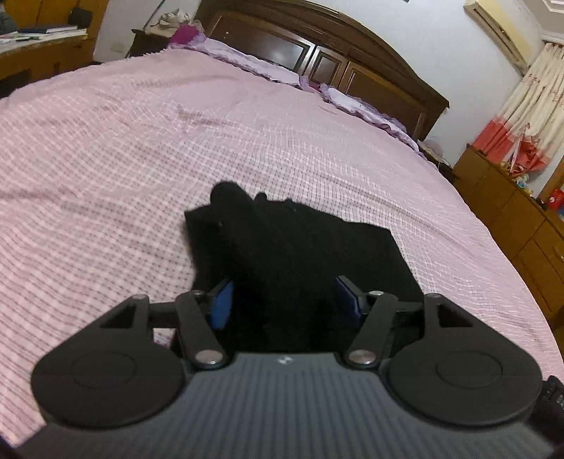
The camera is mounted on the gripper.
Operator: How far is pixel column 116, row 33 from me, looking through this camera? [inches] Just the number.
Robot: 58.7
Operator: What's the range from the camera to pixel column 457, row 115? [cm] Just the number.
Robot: 189.5
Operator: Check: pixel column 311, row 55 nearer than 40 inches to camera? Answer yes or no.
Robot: No
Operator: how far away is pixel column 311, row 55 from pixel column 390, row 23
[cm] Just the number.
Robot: 72.9
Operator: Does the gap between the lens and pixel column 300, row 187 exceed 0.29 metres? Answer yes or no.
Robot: Yes
